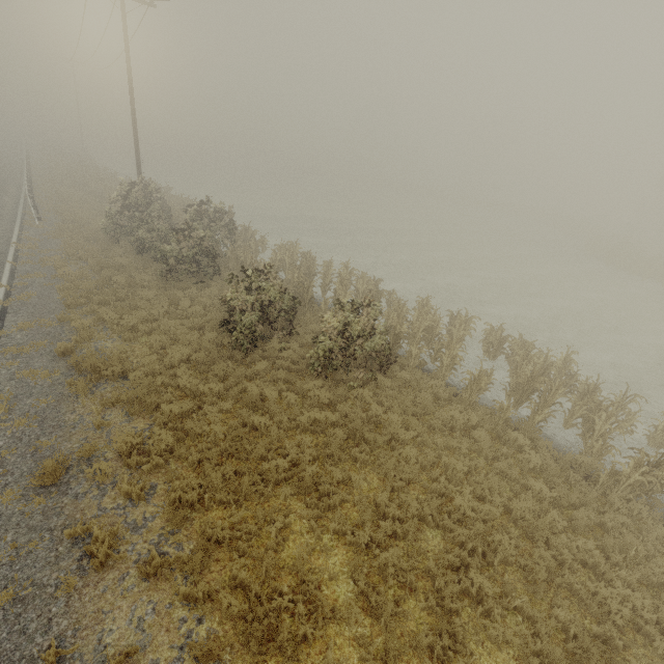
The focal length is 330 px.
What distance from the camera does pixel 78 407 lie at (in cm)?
882

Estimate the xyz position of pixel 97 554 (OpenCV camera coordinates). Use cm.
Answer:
(-410, 388, 579)

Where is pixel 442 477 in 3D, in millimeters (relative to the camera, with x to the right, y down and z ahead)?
(2738, 3612, 8227)

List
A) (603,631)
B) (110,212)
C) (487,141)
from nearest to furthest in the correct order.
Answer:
(603,631)
(110,212)
(487,141)

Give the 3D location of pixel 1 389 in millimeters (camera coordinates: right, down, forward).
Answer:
(-8927, 1556, 8969)

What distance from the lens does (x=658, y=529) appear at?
25.1 feet

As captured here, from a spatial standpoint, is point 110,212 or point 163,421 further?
point 110,212

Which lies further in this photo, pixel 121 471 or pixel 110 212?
pixel 110 212

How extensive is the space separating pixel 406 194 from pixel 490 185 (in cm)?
2374

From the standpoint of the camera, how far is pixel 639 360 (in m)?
16.7

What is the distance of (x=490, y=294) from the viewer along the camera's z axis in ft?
73.3

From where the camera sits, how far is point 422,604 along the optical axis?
5.94 m

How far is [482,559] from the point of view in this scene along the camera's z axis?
22.8 feet

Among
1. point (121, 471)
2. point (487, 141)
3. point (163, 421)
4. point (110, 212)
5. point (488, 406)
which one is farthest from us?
point (487, 141)

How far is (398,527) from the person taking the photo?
692 centimetres

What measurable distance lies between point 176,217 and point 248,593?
2323 centimetres

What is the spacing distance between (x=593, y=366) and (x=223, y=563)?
17.1m

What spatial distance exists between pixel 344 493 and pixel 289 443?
185cm

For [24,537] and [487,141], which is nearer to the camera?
[24,537]

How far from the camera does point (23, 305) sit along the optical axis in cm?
1277
